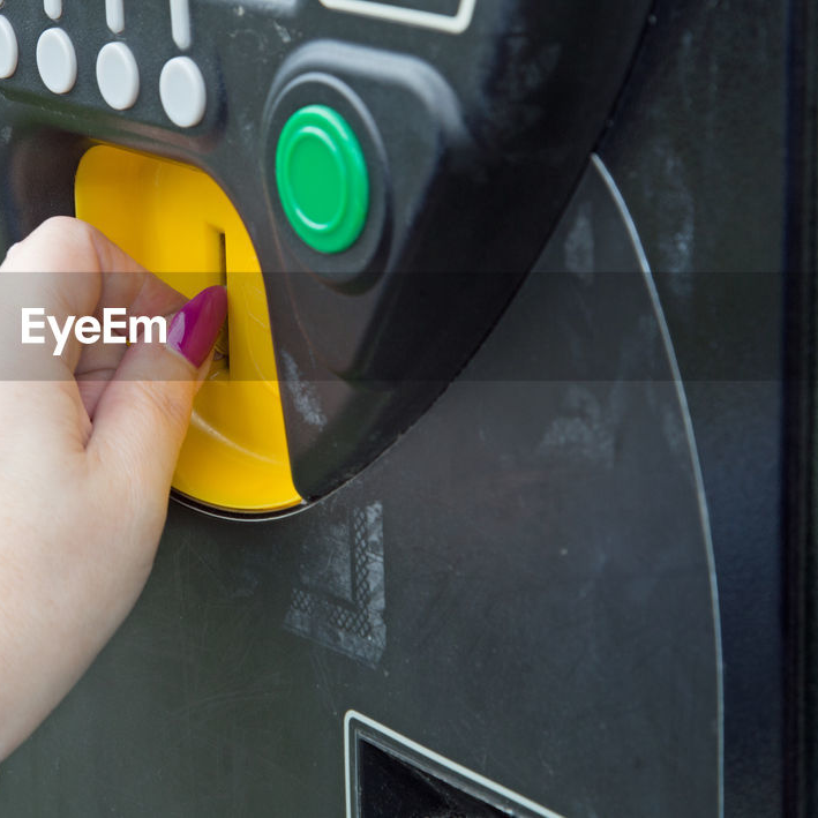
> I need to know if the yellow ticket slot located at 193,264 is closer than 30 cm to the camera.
Nope
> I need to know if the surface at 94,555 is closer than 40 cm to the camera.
Nope
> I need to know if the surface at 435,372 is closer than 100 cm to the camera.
Yep
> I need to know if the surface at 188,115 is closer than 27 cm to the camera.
Nope
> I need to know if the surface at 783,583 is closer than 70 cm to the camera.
Yep
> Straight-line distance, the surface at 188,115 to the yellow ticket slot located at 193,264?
Somewhere around 7.3 cm.
